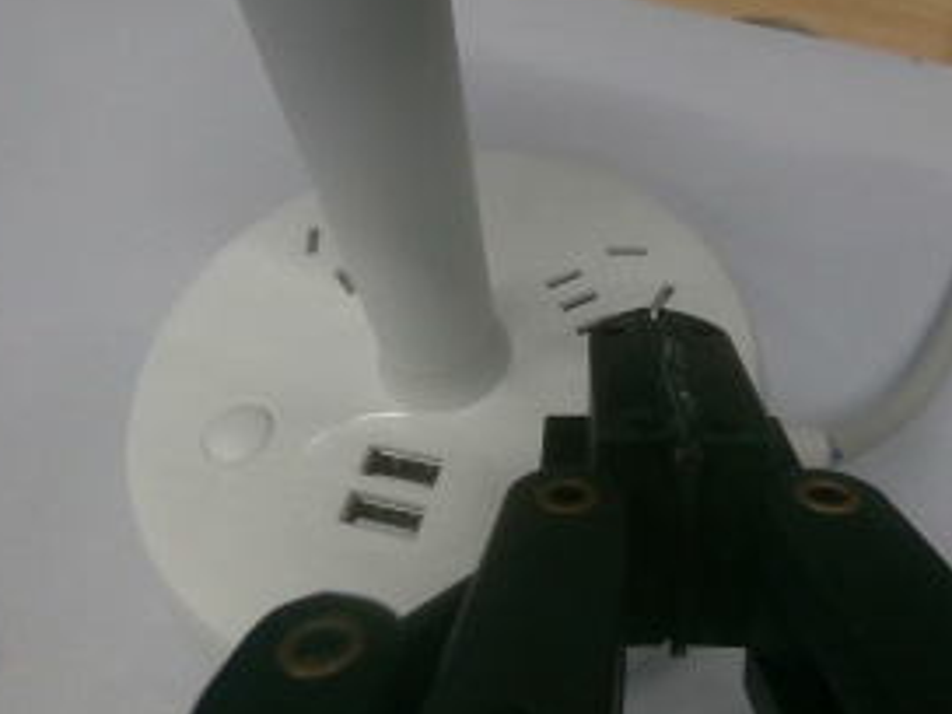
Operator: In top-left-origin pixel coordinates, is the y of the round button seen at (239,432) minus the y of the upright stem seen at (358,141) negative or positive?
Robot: Positive
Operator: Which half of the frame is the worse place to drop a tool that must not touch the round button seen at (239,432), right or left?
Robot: Left
